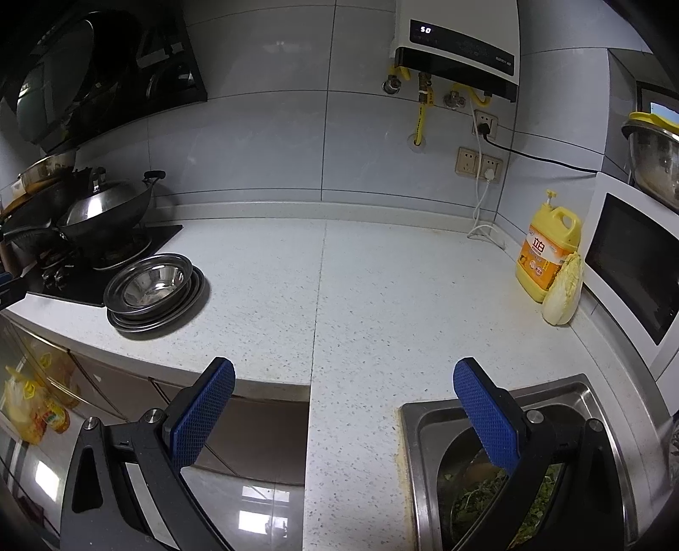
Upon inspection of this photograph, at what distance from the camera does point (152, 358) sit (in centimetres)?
30.3

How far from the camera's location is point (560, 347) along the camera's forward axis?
371 mm

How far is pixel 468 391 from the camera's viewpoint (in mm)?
91

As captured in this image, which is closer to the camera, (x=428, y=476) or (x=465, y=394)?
(x=465, y=394)

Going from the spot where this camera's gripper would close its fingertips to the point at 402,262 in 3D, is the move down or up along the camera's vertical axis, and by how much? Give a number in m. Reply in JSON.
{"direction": "up", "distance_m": 0.089}

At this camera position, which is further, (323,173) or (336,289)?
(323,173)

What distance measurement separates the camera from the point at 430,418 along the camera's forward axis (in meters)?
0.272

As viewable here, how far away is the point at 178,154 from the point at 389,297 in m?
0.776

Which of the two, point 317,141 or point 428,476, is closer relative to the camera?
point 428,476

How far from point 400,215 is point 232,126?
23.06 inches

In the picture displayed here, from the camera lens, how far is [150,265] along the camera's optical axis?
42.4cm

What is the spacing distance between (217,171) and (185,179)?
0.415ft

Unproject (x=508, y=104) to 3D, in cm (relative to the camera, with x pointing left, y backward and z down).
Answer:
(-53.4, -54.8, -58.0)

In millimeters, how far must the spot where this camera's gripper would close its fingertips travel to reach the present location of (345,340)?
251

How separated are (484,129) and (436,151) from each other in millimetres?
182

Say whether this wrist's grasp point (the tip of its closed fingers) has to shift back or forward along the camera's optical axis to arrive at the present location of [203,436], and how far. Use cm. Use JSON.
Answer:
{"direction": "back", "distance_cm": 5.4}

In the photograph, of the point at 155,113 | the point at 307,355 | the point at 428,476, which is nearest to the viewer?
the point at 428,476

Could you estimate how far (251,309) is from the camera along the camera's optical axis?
417 mm

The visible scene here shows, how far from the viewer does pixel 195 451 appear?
0.067 metres

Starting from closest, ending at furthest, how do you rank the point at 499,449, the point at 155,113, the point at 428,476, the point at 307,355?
the point at 499,449, the point at 428,476, the point at 307,355, the point at 155,113

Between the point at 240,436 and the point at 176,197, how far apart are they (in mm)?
764

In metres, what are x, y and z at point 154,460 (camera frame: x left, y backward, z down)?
(0.052, -0.046, 0.049)

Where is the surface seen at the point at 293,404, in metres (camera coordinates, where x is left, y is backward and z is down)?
(0.069, -0.347, 0.172)

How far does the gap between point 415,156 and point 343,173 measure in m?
0.222

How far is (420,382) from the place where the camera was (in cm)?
32.0

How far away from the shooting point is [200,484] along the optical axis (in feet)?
2.334

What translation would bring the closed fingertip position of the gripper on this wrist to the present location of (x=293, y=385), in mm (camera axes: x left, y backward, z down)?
(62, -181, 90)
